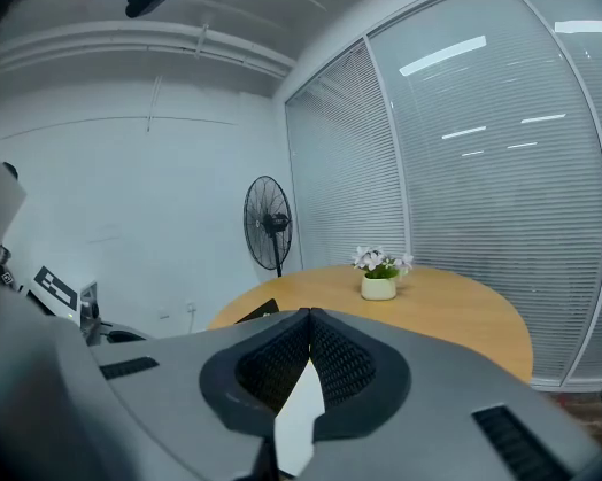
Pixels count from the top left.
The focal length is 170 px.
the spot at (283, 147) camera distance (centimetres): 172
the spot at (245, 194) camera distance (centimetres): 166
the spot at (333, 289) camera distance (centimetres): 71
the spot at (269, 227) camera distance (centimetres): 144
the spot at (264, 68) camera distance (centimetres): 133
